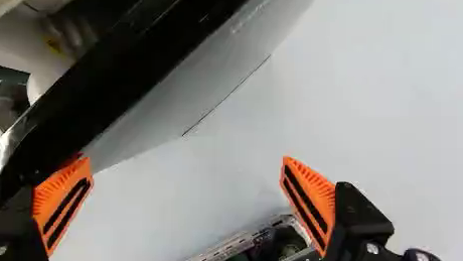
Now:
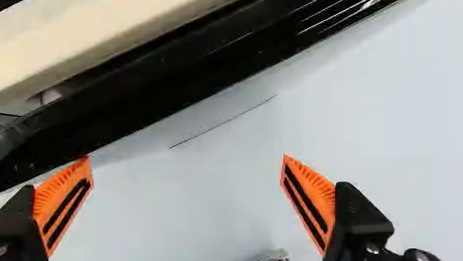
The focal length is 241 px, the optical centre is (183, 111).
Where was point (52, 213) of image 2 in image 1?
on the gripper
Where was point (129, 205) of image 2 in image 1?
[138, 180]
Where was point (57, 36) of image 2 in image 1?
out of view
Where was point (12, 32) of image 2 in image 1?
out of view
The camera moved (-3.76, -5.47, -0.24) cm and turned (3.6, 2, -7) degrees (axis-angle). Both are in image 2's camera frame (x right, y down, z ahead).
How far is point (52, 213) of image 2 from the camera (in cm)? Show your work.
In image 1: it moves with the camera, so can't triangulate
Estimated depth ≈ 13.1 cm
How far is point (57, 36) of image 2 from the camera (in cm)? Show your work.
In image 1: out of view, so can't triangulate
Estimated depth ≈ 15.0 cm
